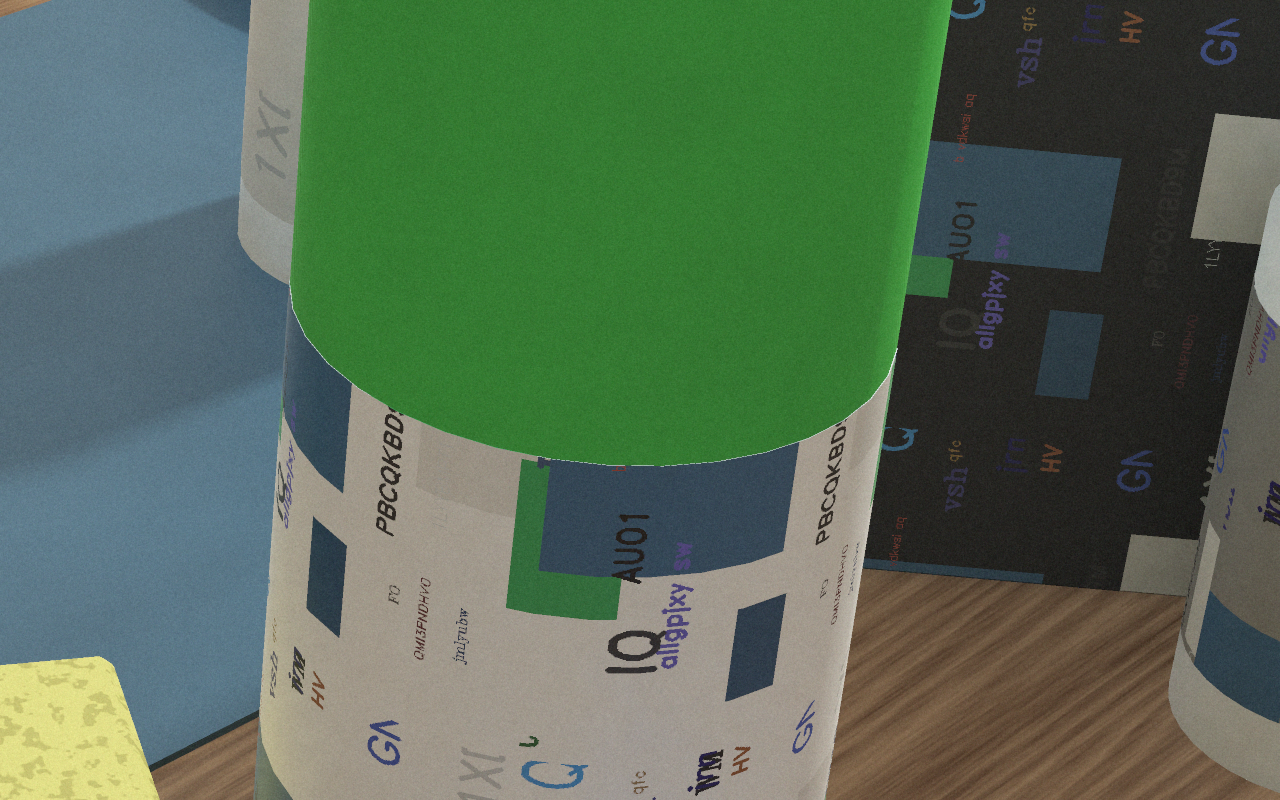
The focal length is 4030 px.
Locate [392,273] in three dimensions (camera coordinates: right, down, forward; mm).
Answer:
(-33, -17, 542)

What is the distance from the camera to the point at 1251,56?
2.468 ft

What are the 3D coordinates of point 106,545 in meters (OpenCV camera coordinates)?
(-0.105, 0.029, 0.791)

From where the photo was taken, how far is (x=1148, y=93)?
0.76m

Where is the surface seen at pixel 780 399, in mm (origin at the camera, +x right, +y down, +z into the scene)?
(19, 0, 548)

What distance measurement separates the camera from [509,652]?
561 millimetres

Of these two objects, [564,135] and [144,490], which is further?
[144,490]

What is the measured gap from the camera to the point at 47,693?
0.69 meters

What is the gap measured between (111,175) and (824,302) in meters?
0.41

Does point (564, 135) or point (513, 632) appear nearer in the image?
point (564, 135)

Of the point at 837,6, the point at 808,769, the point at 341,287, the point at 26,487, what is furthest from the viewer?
the point at 26,487

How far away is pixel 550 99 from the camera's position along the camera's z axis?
0.52 meters

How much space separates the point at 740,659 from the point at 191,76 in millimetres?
431

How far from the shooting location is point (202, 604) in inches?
30.58

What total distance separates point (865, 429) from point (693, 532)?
32mm

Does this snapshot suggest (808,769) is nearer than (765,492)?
No

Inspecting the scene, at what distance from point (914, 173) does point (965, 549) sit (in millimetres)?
264

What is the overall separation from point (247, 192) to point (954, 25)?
0.20 metres

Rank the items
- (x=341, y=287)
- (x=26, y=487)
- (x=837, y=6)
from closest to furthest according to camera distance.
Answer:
(x=837, y=6), (x=341, y=287), (x=26, y=487)

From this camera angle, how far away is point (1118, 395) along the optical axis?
2.593 feet

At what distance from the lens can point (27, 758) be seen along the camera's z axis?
2.201 ft

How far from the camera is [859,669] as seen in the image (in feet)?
2.57

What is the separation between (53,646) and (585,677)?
0.22 m
